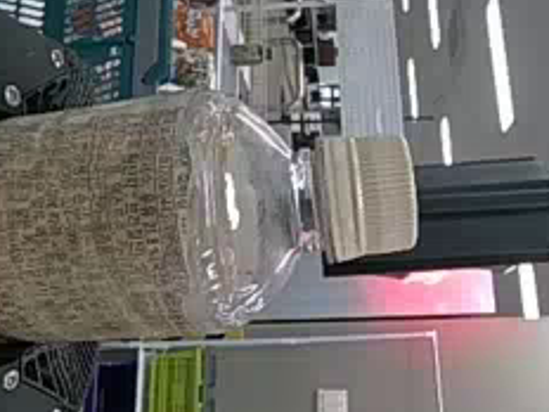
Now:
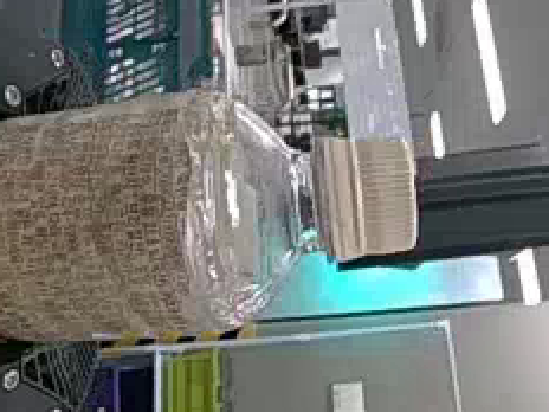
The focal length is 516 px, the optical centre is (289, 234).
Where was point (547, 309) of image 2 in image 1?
[544, 324]
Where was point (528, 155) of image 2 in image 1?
[526, 168]
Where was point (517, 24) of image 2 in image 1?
[529, 32]
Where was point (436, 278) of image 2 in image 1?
[428, 287]
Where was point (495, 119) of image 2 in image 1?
[503, 127]
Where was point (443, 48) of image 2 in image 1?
[456, 53]
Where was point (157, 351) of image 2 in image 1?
[141, 348]
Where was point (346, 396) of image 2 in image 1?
[331, 402]
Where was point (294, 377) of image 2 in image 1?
[279, 380]
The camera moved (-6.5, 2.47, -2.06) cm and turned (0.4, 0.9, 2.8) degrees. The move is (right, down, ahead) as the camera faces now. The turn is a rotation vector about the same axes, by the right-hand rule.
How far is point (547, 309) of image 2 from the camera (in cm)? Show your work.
In image 1: (544, 324)
Lens distortion: small
Without the rotation = (544, 324) rotated by (-0.4, -0.9, -2.8) degrees = (538, 315)
Shift in x = 538 − 547 = -9 px, too small to triangulate
Estimated depth ≈ 212.9 cm
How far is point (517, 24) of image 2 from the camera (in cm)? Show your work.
In image 1: (529, 32)
Lens distortion: small
Without the rotation = (529, 32) rotated by (-0.4, -0.9, -2.8) degrees = (509, 26)
Shift in x = 509 − 517 = -8 px, too small to triangulate
Estimated depth ≈ 395.6 cm
